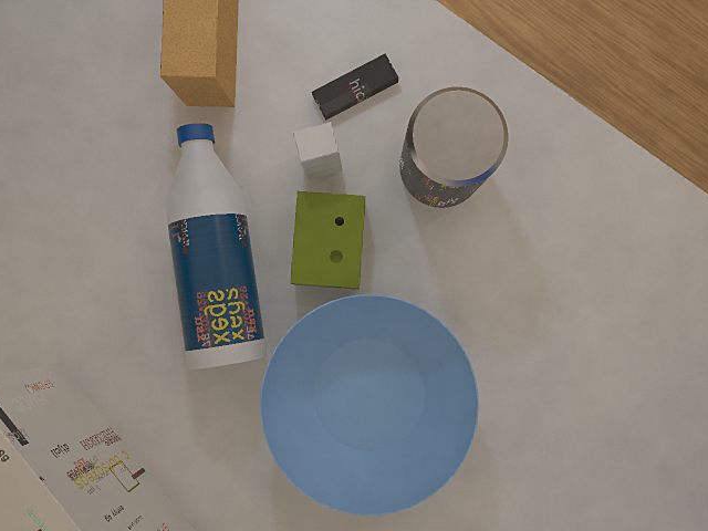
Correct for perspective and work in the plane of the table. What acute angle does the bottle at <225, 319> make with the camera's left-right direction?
81 degrees.
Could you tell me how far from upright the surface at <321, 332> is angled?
41 degrees.
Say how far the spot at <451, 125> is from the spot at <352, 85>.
14 centimeters.
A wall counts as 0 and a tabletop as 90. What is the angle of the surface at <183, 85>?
0 degrees.
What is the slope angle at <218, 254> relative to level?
21 degrees.
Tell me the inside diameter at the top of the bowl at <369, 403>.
17 centimeters.
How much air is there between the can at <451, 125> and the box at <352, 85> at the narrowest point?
5 centimeters.
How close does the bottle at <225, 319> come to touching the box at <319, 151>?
6 centimeters.
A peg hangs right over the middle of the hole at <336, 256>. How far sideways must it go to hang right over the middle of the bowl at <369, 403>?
12 centimeters.
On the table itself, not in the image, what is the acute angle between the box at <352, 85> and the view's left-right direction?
28 degrees.
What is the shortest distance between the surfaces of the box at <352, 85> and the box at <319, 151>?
2 centimeters.
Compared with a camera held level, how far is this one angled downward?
86 degrees.
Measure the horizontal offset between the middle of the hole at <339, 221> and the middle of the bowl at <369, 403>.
15 centimeters.
